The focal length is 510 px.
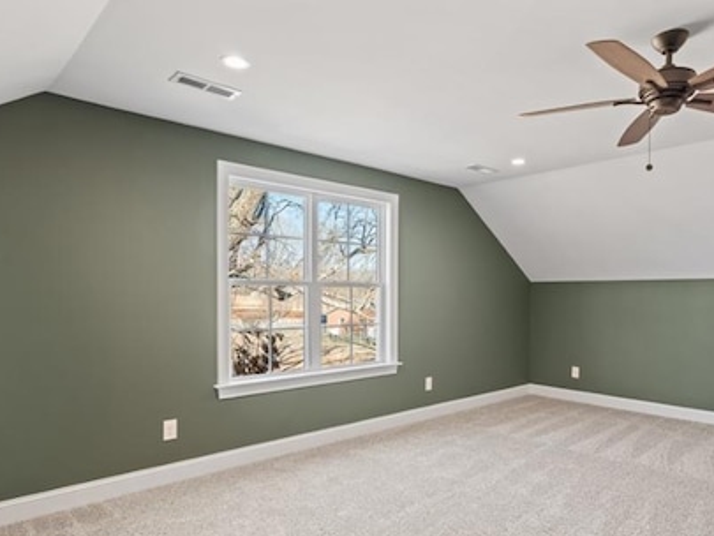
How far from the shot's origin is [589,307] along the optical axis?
5.62 m

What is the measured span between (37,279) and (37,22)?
1.52m

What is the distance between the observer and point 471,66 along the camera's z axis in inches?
102

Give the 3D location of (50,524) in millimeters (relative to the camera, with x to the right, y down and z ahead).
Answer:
(-1638, 1395, 2857)

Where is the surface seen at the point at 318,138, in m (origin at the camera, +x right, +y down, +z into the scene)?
(-0.26, -0.94, 3.86)

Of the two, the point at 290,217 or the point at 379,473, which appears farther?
the point at 290,217

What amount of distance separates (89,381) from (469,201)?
392 cm

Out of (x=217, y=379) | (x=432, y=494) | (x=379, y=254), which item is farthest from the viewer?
(x=379, y=254)

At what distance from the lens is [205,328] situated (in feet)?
12.1

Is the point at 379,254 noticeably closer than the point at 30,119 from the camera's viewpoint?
No

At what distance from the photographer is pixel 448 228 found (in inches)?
210

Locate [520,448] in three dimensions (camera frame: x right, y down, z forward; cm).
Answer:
(135, 148, 394)

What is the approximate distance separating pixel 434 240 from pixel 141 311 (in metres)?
2.86

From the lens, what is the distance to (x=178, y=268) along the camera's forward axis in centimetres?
359

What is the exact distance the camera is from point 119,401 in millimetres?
3303

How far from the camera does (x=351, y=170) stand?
179 inches

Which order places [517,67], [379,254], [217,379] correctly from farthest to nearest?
1. [379,254]
2. [217,379]
3. [517,67]

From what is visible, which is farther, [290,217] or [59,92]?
[290,217]

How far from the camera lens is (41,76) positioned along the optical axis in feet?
9.23

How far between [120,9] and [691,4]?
227cm

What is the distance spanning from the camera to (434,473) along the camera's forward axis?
3446 millimetres

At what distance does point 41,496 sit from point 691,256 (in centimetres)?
544

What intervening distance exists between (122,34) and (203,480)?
2.64 m
